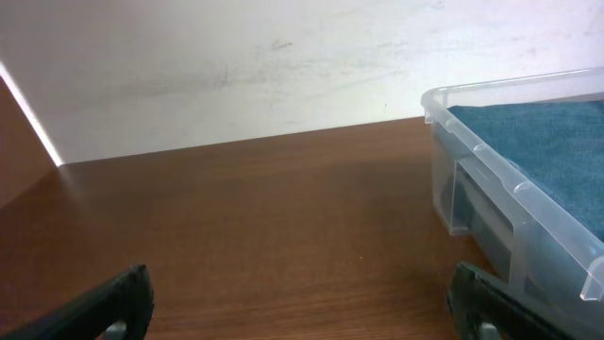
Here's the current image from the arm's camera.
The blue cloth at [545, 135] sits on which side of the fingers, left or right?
Right.
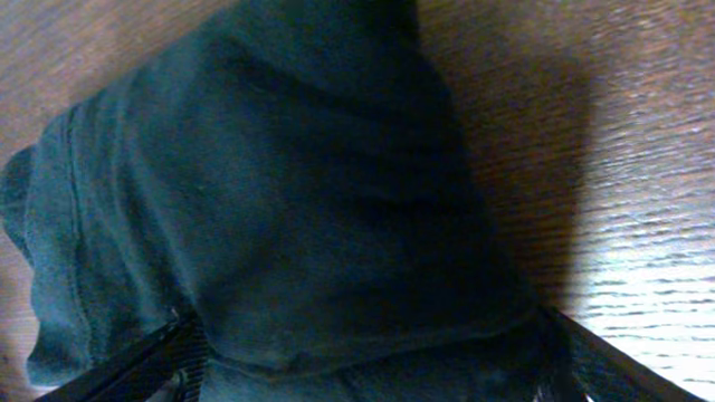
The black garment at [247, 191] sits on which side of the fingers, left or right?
Left.
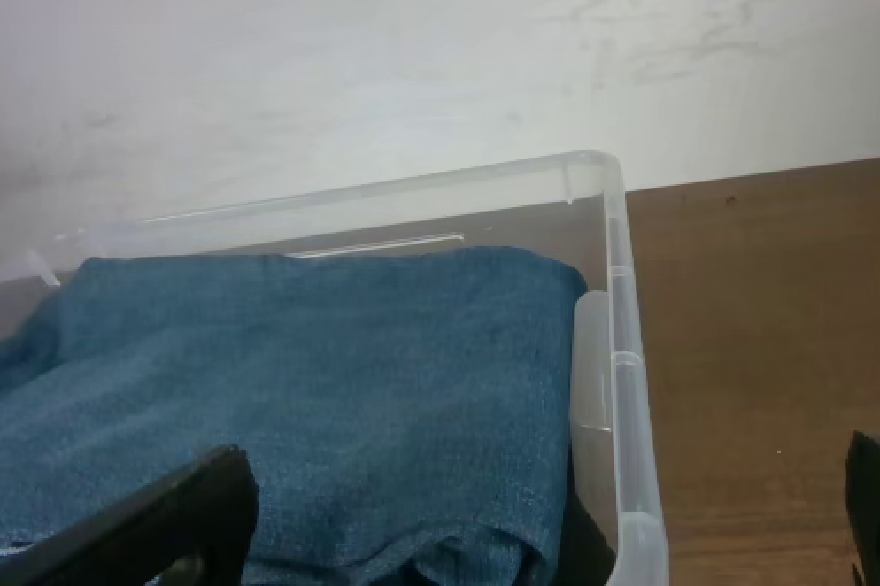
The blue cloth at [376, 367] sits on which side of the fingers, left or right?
Left.
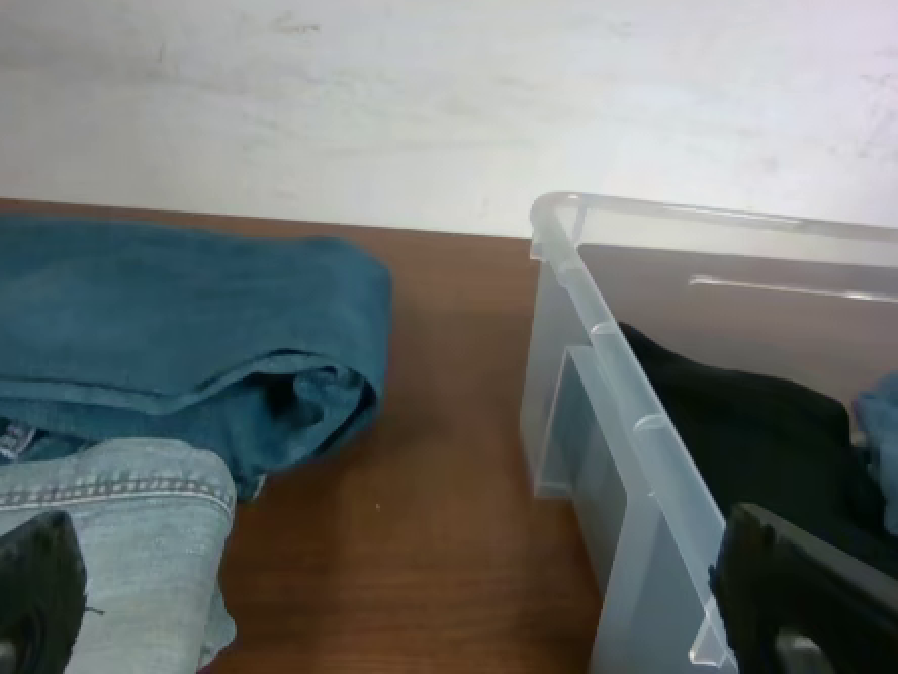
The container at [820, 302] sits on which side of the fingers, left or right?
Right.
